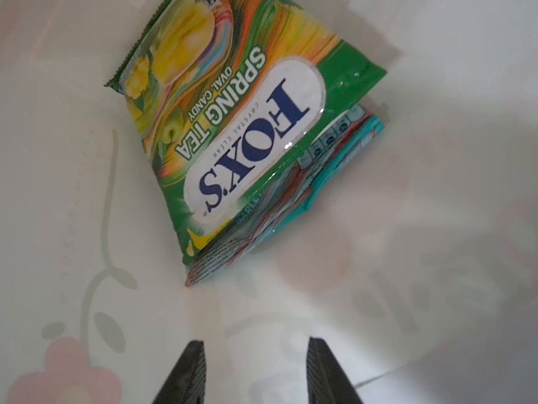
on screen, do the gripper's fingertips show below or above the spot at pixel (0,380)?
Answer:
above
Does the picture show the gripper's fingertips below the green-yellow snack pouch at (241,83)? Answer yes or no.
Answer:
yes
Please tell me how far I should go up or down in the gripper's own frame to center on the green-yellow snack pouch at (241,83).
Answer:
0.057m up
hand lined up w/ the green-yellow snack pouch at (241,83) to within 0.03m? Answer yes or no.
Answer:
no
